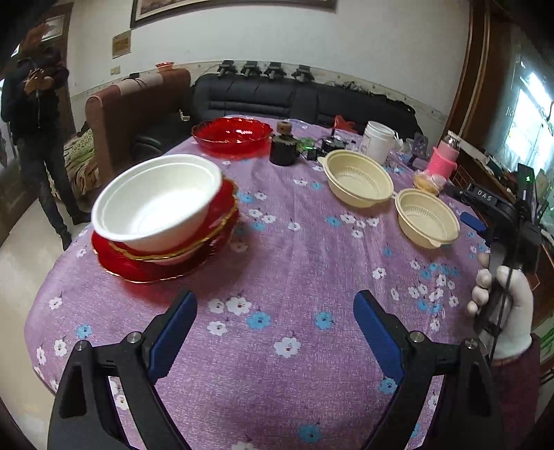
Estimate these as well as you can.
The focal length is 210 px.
pixel of the white tub	column 377, row 142
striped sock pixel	not in this picture
straight-line distance the surface at column 292, row 383 to the surface at column 420, row 248	31.2 cm
distance camera to the white bowl seen at column 155, row 204	24.1 cm
purple flowered tablecloth in view	yes
black jar position in the image	column 284, row 149
distance from camera to the surface at column 126, row 160	111.0 cm
